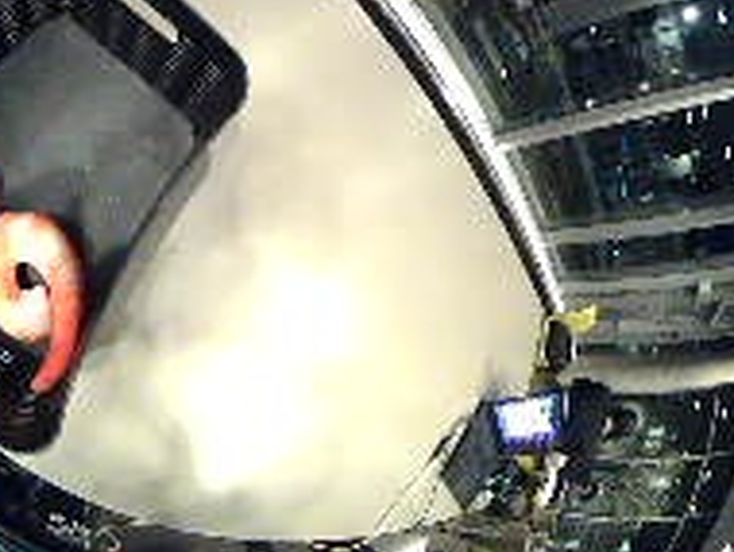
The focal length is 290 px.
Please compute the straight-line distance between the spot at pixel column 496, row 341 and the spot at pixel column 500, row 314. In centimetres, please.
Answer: 8.8 centimetres
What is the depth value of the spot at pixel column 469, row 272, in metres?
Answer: 0.756 metres
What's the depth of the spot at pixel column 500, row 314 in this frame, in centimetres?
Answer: 92.1 centimetres
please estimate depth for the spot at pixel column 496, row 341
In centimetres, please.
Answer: 90.2 centimetres
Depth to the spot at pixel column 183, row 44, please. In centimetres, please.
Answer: 18.0 centimetres
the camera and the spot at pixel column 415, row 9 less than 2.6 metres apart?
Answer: yes
